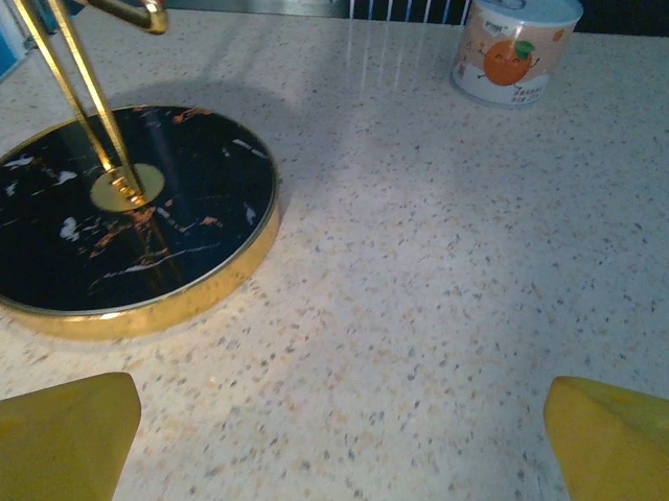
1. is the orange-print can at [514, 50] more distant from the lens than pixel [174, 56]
No
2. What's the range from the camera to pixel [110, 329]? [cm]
It's roughly 17.1 centimetres from the lens.
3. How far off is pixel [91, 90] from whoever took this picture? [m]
0.158 metres.
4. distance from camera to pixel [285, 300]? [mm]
195 millimetres.
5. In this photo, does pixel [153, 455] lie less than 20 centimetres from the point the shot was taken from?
Yes
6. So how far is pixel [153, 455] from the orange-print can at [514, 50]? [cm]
Roughly 31.5 centimetres.
